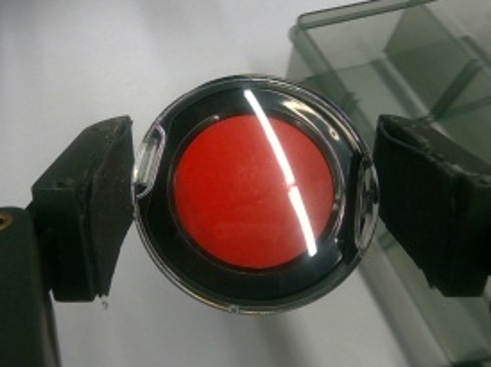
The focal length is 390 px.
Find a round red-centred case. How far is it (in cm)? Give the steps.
Pixel: (255, 192)
Edge pixels: (133, 194), (377, 194)
Size in the image = 377 - 133 = 244 px
Real size ≈ 5.8 cm
Distance = focal length * real size / size in the image = 390 * 5.8 / 244 = 9.3 cm
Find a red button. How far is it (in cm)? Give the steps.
Pixel: (255, 228)
Edge pixels: (174, 191), (332, 191)
Size in the image = 332 - 174 = 158 px
Real size ≈ 3.7 cm
Distance = focal length * real size / size in the image = 390 * 3.7 / 158 = 9.1 cm
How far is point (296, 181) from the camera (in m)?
0.091
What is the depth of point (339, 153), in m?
0.092
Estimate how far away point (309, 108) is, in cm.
9.3
